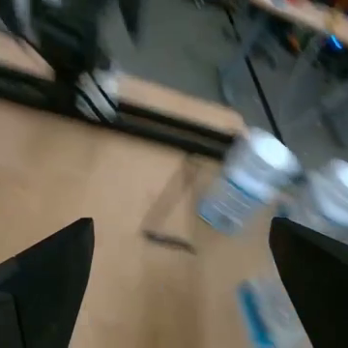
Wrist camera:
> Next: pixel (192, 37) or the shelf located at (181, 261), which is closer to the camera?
shelf located at (181, 261)
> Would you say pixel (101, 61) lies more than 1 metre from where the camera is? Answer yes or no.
No.
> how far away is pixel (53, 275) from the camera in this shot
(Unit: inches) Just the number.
2.8
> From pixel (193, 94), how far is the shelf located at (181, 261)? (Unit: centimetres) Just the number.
208.5
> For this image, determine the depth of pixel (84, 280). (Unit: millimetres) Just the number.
93
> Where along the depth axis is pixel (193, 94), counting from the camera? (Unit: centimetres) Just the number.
236.7
